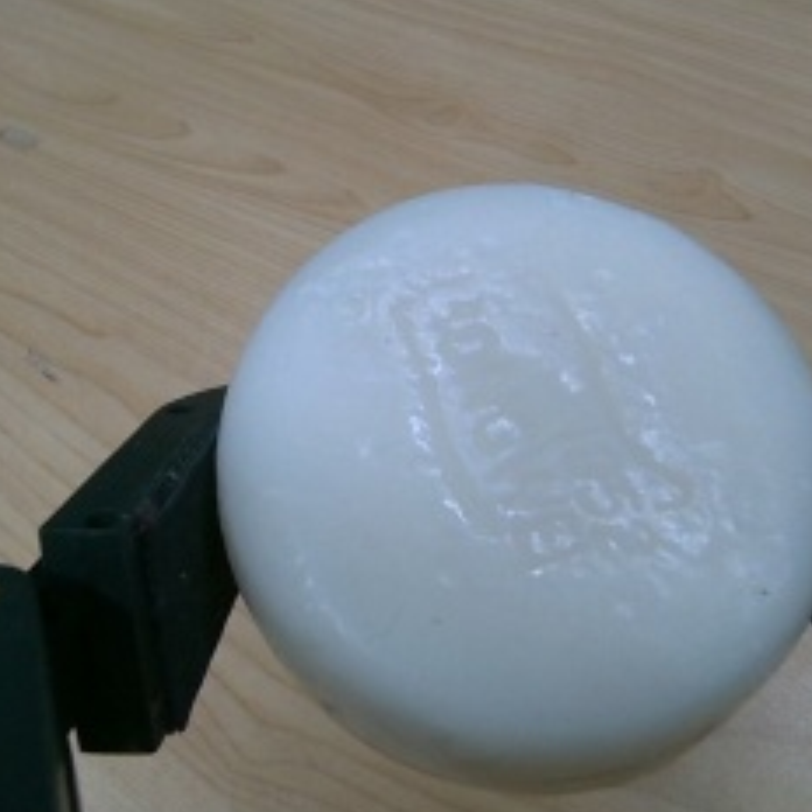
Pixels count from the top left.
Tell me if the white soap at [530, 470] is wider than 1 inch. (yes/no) Yes
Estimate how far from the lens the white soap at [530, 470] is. Roughly 2.9 inches
